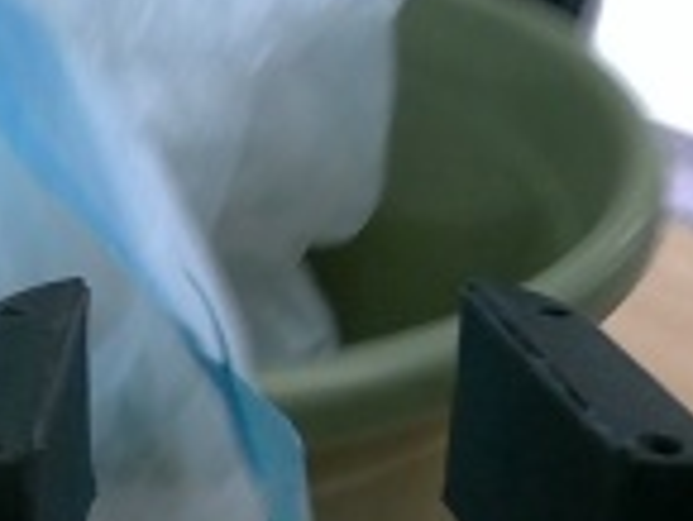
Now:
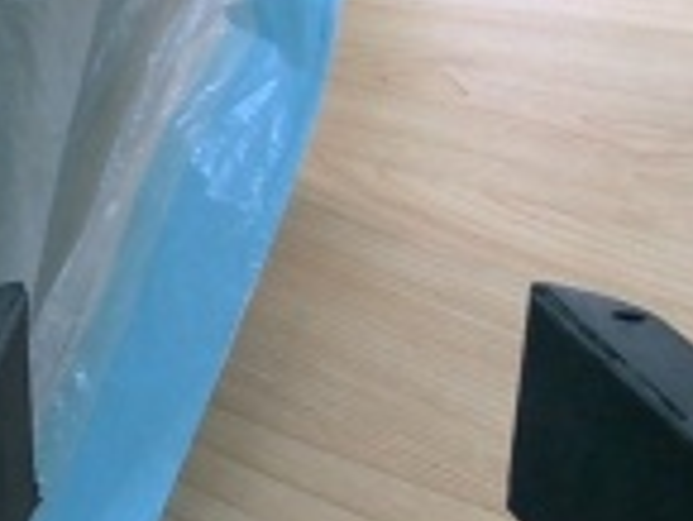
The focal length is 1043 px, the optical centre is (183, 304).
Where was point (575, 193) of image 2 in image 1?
out of view
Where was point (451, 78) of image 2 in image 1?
out of view
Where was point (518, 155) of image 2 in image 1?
out of view
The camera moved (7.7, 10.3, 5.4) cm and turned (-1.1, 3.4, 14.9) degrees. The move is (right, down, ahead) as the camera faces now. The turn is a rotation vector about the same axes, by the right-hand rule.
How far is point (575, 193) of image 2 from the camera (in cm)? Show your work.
Same point in image 1: out of view, so can't triangulate
Depth by eye: about 27.4 cm
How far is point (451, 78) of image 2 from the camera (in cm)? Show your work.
Same point in image 1: out of view, so can't triangulate
Depth by eye: about 33.7 cm
